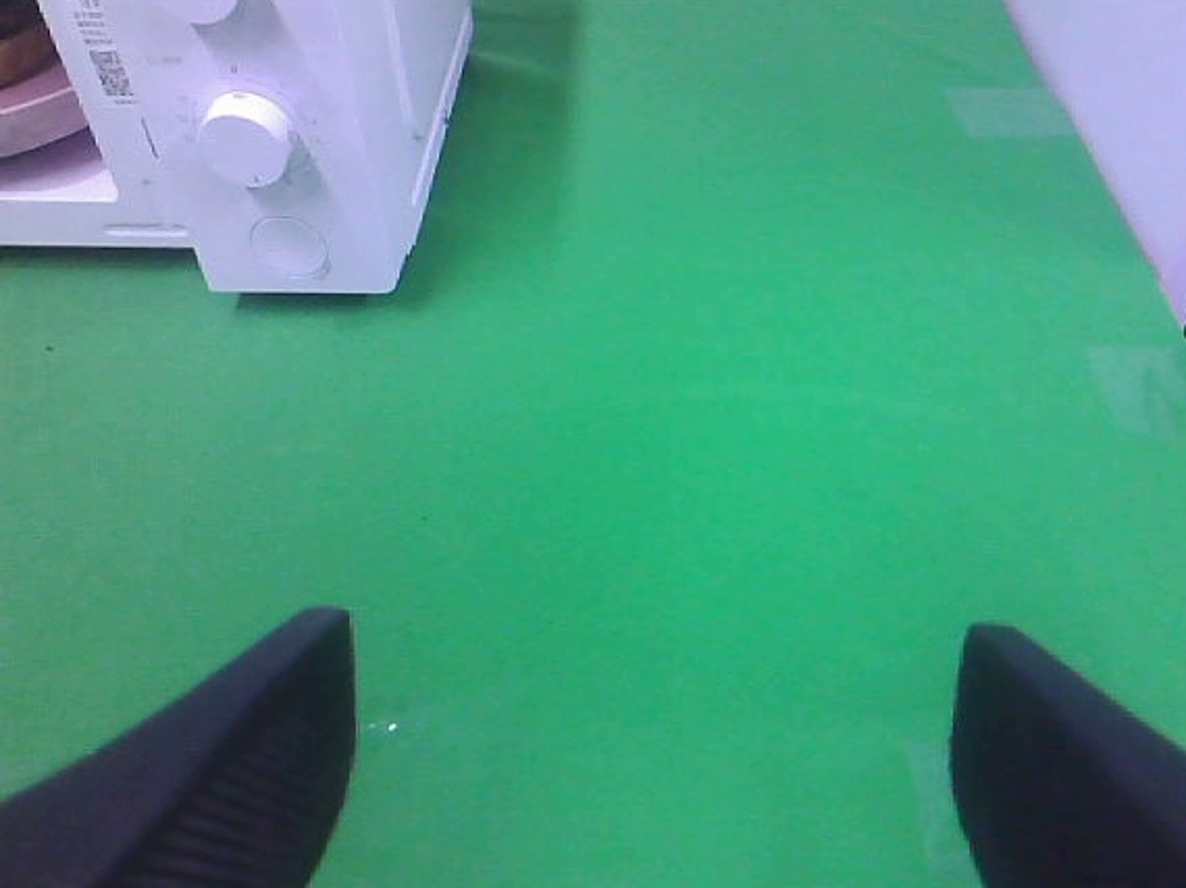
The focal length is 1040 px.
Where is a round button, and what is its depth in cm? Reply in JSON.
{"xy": [246, 134], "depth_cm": 43.0}
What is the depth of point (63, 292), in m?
0.531
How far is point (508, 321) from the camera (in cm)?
51.9
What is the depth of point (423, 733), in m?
0.373
